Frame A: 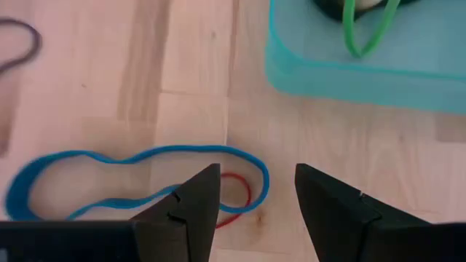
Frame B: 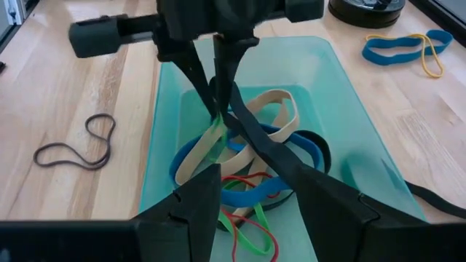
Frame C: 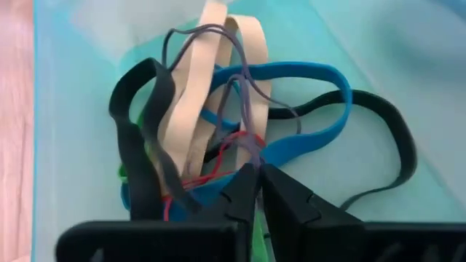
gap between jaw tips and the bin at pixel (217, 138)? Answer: 4.9 centimeters
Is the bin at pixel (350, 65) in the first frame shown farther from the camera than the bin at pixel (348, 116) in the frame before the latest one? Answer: no
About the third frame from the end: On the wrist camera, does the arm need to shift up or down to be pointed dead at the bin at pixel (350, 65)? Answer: up
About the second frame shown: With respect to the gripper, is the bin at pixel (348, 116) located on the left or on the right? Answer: right
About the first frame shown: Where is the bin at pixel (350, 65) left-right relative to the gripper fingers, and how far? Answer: right: 6.8 centimeters
